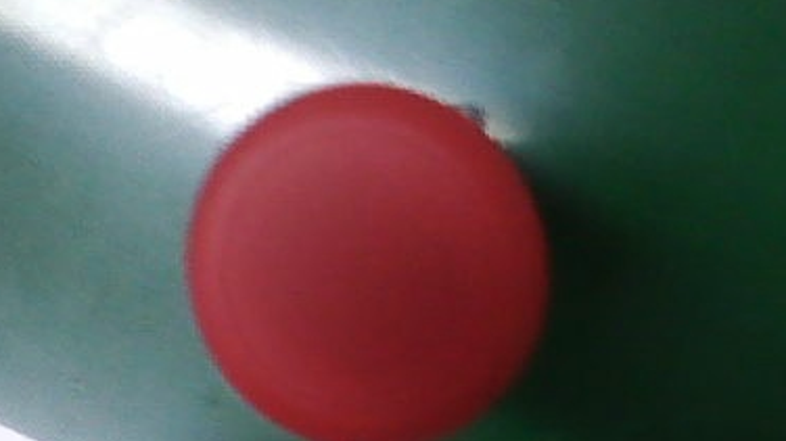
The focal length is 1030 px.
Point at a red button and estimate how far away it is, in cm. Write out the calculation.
Pixel: (368, 249)
Edges: (286, 106), (449, 431)
Size in pixels = √((449 - 286)² + (431 - 106)²) = 364 px
Physical size ≈ 4.0 cm
Depth = focal length · physical size / size in pixels = 1030 · 4.0 / 364 = 11.3 cm
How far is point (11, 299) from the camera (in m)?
0.19
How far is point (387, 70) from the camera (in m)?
0.18
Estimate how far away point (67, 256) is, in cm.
18.5
